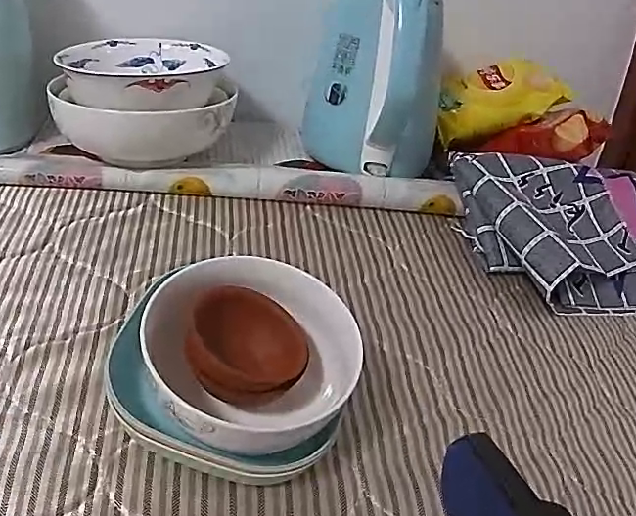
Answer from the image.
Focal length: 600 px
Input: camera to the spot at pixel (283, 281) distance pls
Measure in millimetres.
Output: 363 mm.
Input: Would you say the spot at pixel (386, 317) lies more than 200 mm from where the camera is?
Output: Yes.
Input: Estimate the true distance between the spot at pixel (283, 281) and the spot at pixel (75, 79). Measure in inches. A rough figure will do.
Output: 12 in.
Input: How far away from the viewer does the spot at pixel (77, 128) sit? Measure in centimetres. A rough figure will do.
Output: 51 cm.
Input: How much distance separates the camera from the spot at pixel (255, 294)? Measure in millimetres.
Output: 356 mm.
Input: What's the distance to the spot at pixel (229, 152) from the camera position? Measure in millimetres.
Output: 638 mm.
